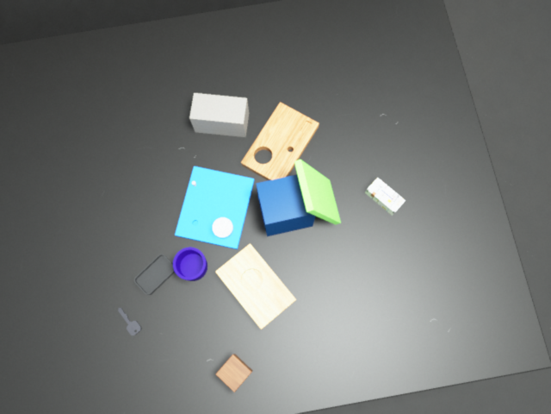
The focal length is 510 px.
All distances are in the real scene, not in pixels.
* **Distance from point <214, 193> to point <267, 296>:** 20 cm
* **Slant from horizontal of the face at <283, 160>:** 0 deg
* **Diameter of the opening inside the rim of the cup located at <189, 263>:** 4 cm
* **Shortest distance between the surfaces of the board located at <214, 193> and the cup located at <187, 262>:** 2 cm
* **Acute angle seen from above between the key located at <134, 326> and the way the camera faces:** 37 deg
